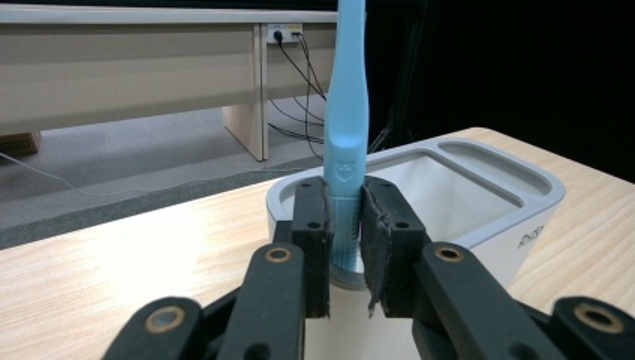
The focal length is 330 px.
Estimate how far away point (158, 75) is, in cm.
122.3
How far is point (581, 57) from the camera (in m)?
0.869
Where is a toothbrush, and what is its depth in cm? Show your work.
Pixel: (346, 104)
Opposite edges: (325, 134), (366, 136)
Apparent size = √((366 − 325)² + (136 − 134)²) = 41 px
Physical size ≈ 1.2 cm
Distance = focal length × physical size / apparent size = 330 × 1.2 / 41 = 9.7 cm
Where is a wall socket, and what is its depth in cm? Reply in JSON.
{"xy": [289, 29], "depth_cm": 133.3}
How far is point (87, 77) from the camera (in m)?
1.126
